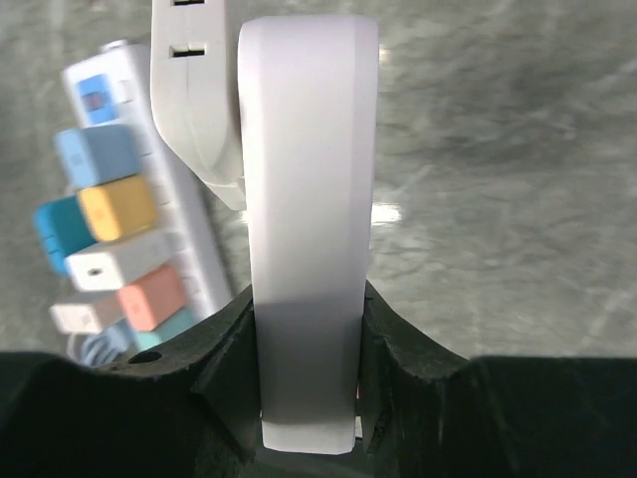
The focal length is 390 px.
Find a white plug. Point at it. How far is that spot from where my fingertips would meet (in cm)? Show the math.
Where the fingertips would meet: pixel (312, 285), depth ≈ 14.9 cm
White plug: pixel (195, 32), depth ≈ 8.3 cm
Ahead = object depth - fingertip depth = 8.3 - 14.9 = -6.6 cm
Right of the fingertips ≈ -2.3 cm
Down from the fingertips ≈ -6.2 cm
Total distance = √(ahead² + right² + down²) = √((-6.6)² + (-2.3)² + (-6.2)²) = 9.3 cm
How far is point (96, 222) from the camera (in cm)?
30.1
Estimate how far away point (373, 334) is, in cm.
9.1
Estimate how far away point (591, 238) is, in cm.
24.9
